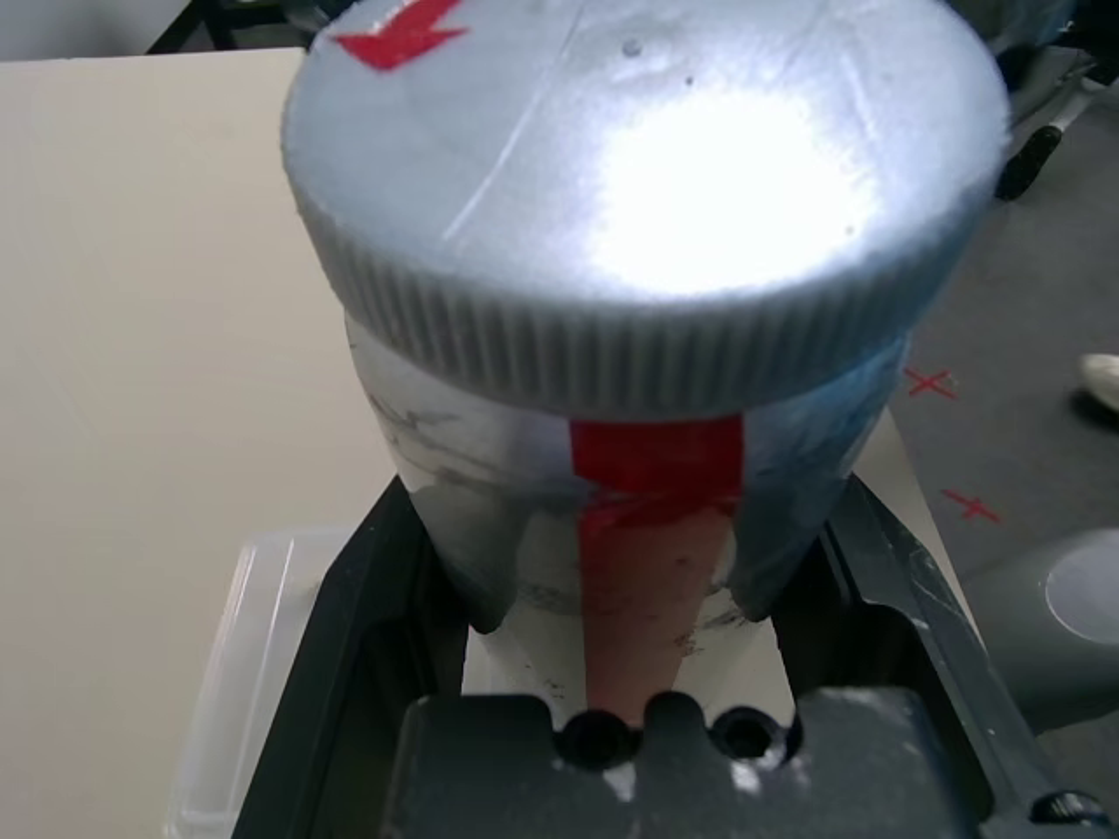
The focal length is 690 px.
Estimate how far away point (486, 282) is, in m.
0.04
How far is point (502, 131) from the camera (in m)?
0.05
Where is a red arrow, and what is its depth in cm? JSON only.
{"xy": [406, 35], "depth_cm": 5.6}
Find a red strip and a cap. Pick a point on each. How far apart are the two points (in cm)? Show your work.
Red strip: at (654, 528), depth: about 6.3 cm
Cap: at (619, 208), depth: about 4.5 cm
Offset across the image: about 2.4 cm
Depth offset = 6.3 - 4.5 = 1.8 cm
Straight-line distance = sqrt(offset across the image^2 + depth offset^2) = sqrt(2.4^2 + 1.8^2) = 3.0 cm
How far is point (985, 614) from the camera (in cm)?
37.3
